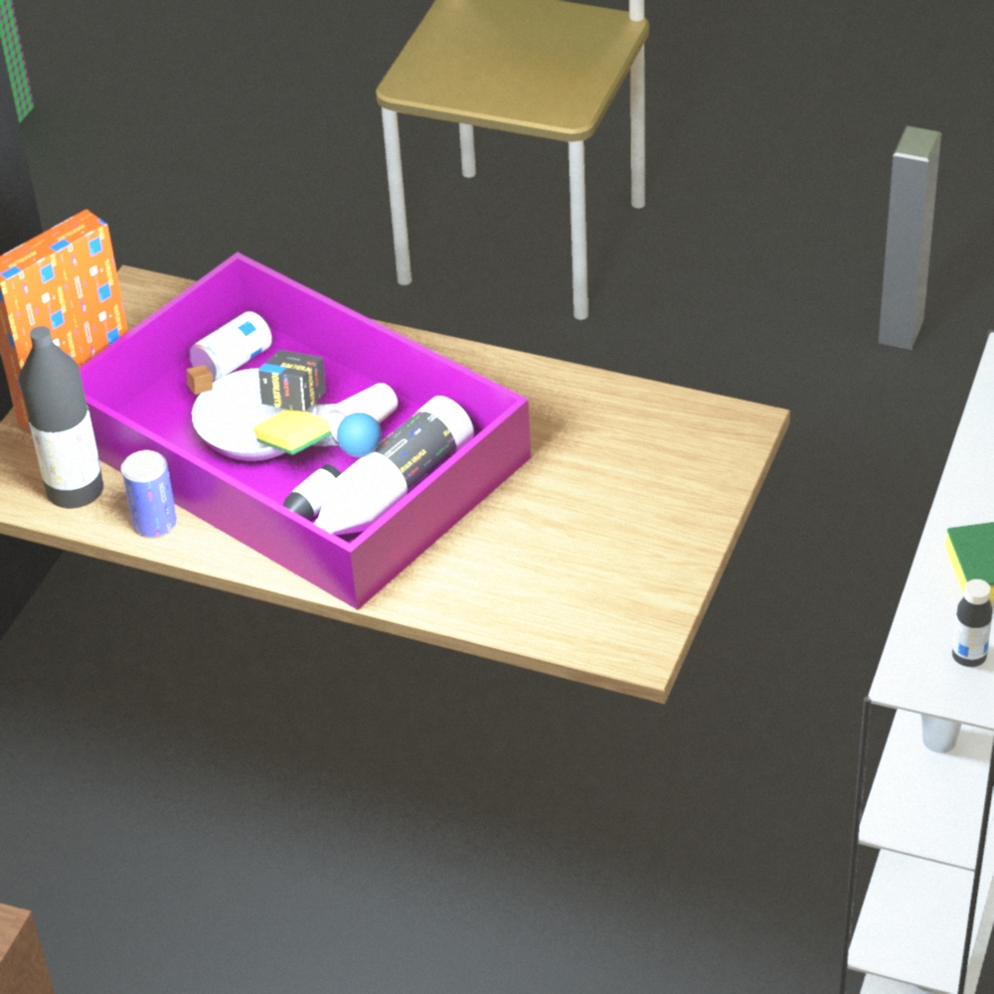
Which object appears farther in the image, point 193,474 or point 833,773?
point 833,773

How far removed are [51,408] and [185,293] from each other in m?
0.397

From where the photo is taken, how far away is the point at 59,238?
3735 millimetres

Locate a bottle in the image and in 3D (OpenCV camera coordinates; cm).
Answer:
(60, 423), at (-63.9, -10.7, 364.5)

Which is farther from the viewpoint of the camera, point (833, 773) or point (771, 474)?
point (771, 474)

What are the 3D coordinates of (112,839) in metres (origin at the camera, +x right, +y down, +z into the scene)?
(-0.628, 0.560, 4.072)

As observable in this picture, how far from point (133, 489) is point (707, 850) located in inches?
43.47

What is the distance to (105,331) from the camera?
386.7 cm

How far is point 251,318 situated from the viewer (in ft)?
12.810

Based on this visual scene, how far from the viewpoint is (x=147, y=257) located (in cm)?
517.8

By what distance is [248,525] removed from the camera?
364.8 centimetres

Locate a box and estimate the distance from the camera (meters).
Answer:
(60, 296), 3.762 meters

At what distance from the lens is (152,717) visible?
426.0 cm

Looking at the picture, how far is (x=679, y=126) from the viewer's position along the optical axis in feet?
17.805

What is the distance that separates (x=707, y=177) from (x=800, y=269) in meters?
0.365

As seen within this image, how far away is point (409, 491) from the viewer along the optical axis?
370.1 centimetres

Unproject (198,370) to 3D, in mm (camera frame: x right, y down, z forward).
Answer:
(-461, -195, 3839)

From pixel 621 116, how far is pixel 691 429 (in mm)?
1793

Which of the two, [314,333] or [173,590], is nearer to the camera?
[314,333]
